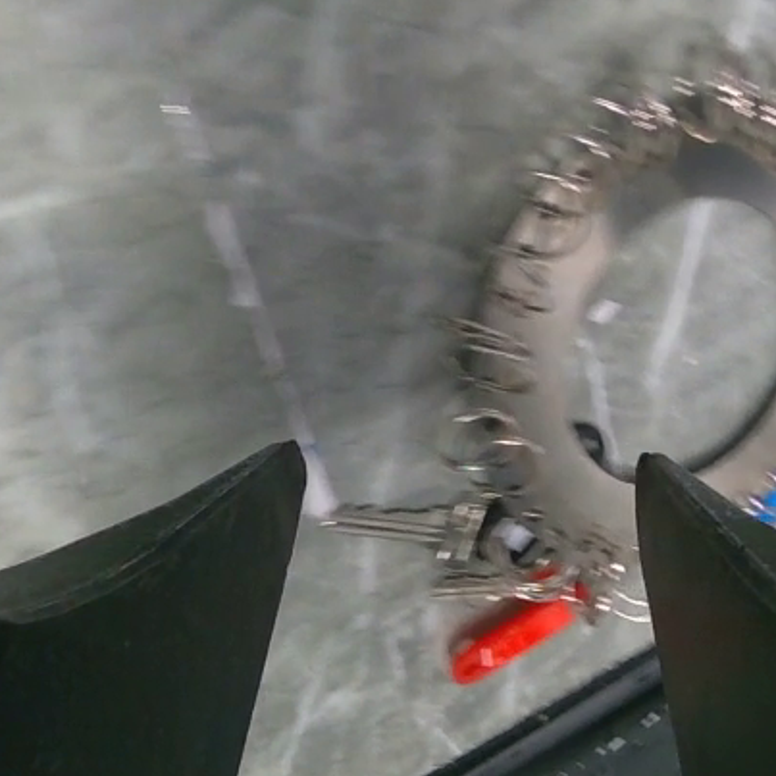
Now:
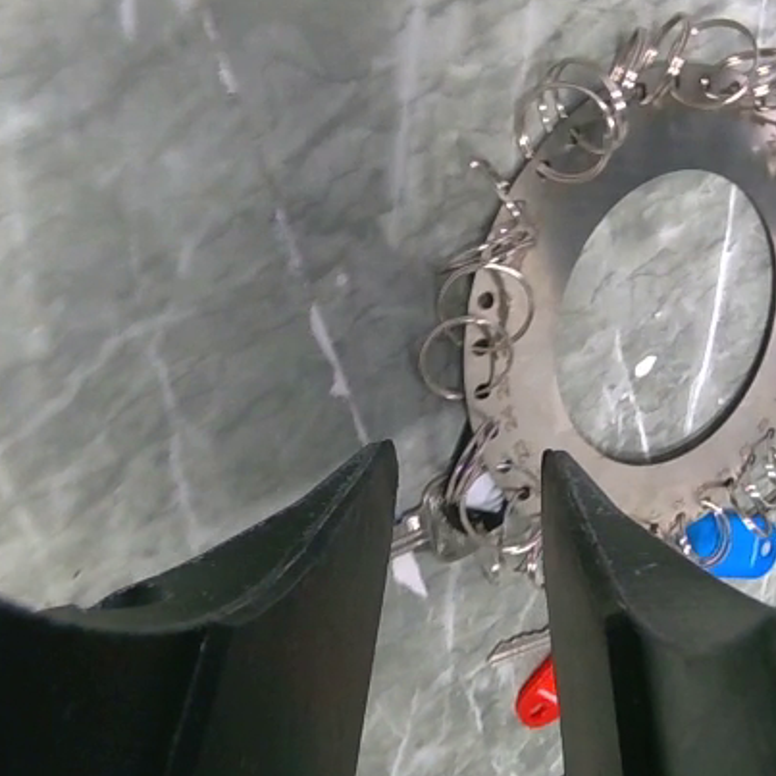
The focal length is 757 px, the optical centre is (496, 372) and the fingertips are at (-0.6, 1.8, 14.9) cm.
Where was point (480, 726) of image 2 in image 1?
[401, 676]
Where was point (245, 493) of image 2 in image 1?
[138, 402]
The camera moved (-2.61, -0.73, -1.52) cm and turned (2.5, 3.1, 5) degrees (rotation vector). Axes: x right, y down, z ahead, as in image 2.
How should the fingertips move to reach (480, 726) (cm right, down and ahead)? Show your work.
Match in image 1: (401, 676)
Lens distortion: small
Without the rotation = (401, 676) rotated by (-2.5, -3.1, -5) degrees = (386, 727)
Disparity in x = 386 - 480 = -94 px
Pixels from centre = 386 - 496 = -110 px
Depth = (focal length * move right - pixels from centre * move ahead) / disparity = (757 * (-2.61) - (-110) * (-1.52)) / (-94) = (-1975.77 - 167.2) / (-94) = -2142.97 / (-94) = 22.8 cm
Right of the camera = (x - centre x) * depth / focal length = (480 - 496) * 22.8 / 757 = -0.5 cm
Down from the camera = (y - centre y) * depth / focal length = (726 - 372) * 22.8 / 757 = 10.7 cm
Offset = (right, down, depth) - fingertips = (-0.5, 10.7, 22.8) - (-0.6, 1.8, 14.9) = (0.1, 8.9, 7.9) cm
Would the fingertips close on that exact spot? no
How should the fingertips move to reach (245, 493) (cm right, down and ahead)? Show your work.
Match in image 1: (138, 402)
Lens distortion: small
Without the rotation = (138, 402) rotated by (-2.5, -3.1, -5) degrees = (91, 470)
Disparity in x = 91 - 245 = -154 px
Pixels from centre = 91 - 496 = -405 px
Depth = (focal length * move right - pixels from centre * move ahead) / disparity = (757 * (-2.61) - (-405) * (-1.52)) / (-154) = (-1975.77 - 615.6) / (-154) = -2591.37 / (-154) = 16.8 cm
Right of the camera = (x - centre x) * depth / focal length = (245 - 496) * 16.8 / 757 = -5.6 cm
Down from the camera = (y - centre y) * depth / focal length = (493 - 372) * 16.8 / 757 = 2.7 cm
Offset = (right, down, depth) - fingertips = (-5.6, 2.7, 16.8) - (-0.6, 1.8, 14.9) = (-5.0, 0.9, 1.9) cm
Would the fingertips close on that exact spot? no
